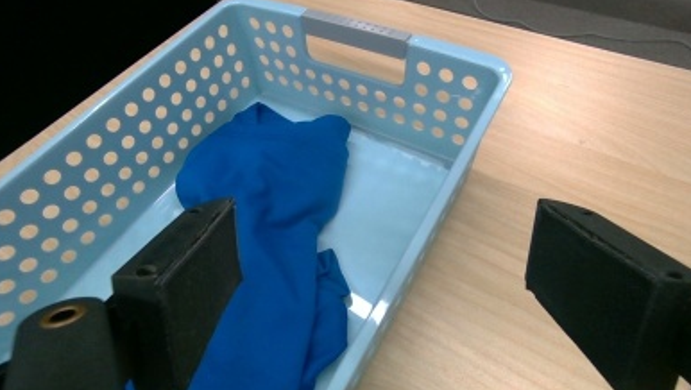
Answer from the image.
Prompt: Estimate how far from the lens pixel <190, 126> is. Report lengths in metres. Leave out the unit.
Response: 0.289

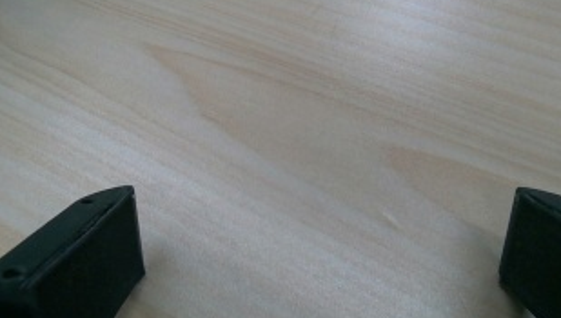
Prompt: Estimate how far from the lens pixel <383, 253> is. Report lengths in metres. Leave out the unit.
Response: 0.100

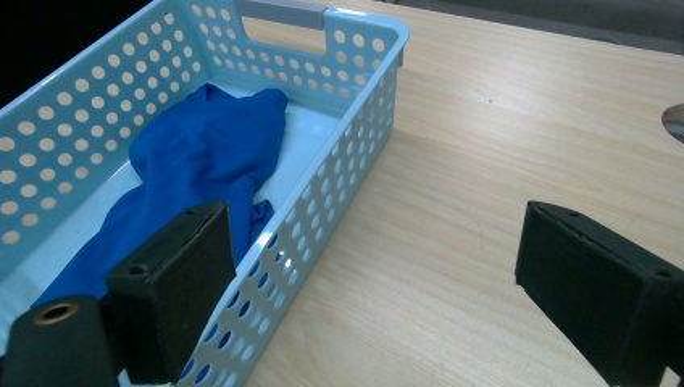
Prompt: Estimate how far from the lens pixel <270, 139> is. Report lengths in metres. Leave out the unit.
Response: 0.268

